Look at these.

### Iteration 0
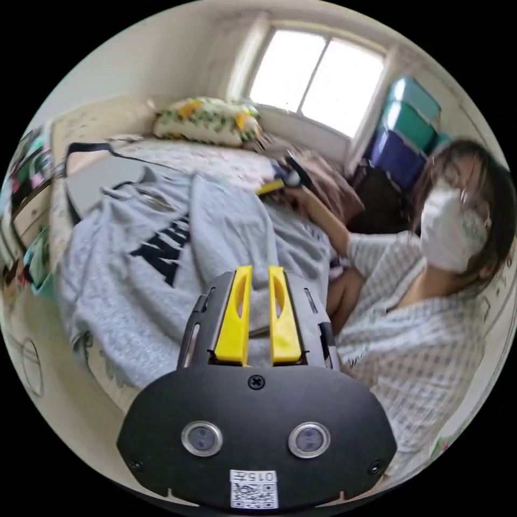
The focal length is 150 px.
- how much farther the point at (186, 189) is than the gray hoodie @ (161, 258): 177 millimeters

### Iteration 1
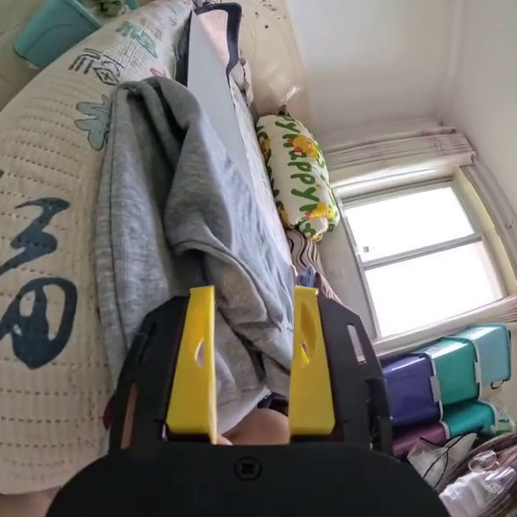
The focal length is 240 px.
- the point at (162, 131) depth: 194 millimeters
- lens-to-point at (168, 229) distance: 171 millimeters
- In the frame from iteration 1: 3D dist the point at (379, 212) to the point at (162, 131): 2498 millimeters
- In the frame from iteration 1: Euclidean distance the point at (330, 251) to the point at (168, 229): 2009 millimeters
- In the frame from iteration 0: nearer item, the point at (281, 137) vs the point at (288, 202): the point at (288, 202)
